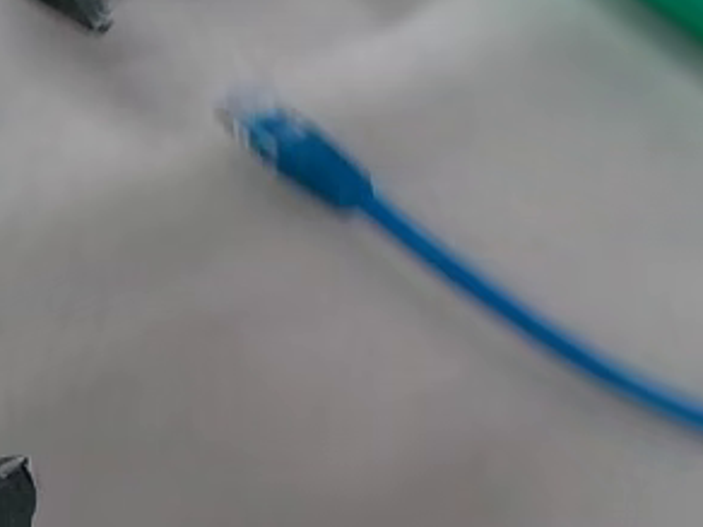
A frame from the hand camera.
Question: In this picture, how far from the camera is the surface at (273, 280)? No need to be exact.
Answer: 7 in

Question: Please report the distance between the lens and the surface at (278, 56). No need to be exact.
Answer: 9 in

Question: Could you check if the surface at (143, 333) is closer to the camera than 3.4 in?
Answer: no

